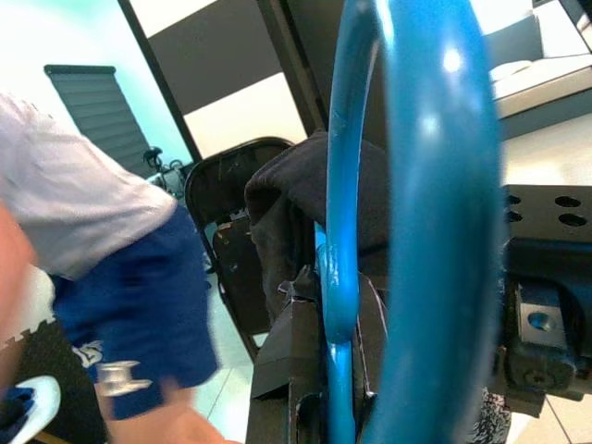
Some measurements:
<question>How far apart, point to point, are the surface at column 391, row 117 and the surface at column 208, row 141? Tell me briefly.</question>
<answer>97.9cm or so.</answer>
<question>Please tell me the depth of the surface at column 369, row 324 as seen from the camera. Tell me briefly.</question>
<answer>The depth is 7.6cm.</answer>
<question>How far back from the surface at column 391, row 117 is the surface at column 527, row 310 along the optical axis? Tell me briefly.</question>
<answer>by 5.8cm</answer>
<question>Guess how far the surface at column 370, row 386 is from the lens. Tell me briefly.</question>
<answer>Around 6.9cm.</answer>
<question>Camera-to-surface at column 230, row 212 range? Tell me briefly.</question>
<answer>I'd estimate 100.6cm.</answer>
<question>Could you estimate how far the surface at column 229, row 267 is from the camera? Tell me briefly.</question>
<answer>Its depth is about 103.6cm.</answer>
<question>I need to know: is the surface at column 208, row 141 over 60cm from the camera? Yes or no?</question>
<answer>Yes.</answer>
